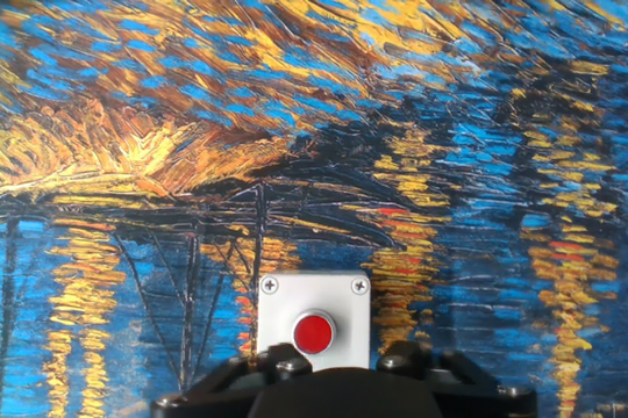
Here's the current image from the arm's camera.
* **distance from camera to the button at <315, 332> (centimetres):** 30.9
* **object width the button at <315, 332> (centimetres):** 2.3
